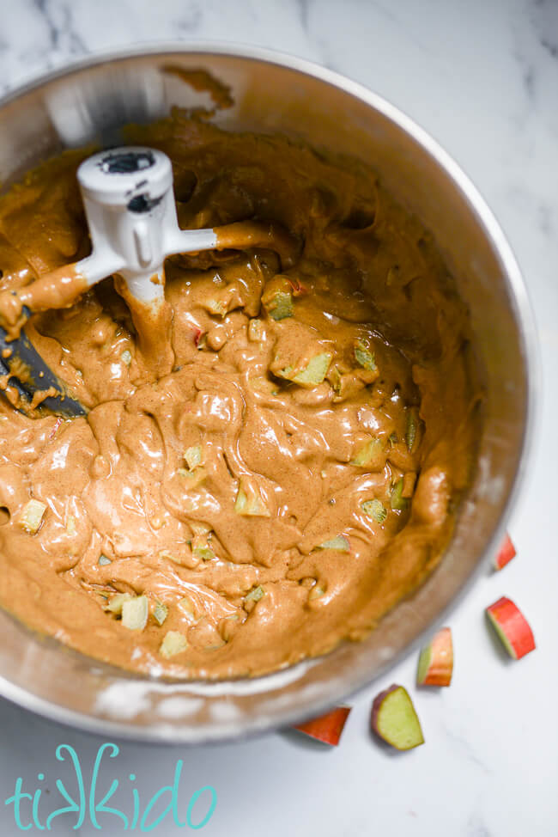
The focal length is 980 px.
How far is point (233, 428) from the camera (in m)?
0.384
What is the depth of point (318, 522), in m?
0.378
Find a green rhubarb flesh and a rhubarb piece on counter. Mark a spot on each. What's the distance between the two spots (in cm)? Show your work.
Green rhubarb flesh: at (399, 721), depth: about 36.6 cm
Rhubarb piece on counter: at (511, 627), depth: about 37.5 cm
Offset in the image plane: about 5.5 cm
Depth offset = 37.5 - 36.6 = 0.9 cm
Total distance = sqrt(offset in the image plane^2 + depth offset^2) = sqrt(5.5^2 + 0.9^2) = 5.6 cm
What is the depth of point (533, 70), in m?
0.411
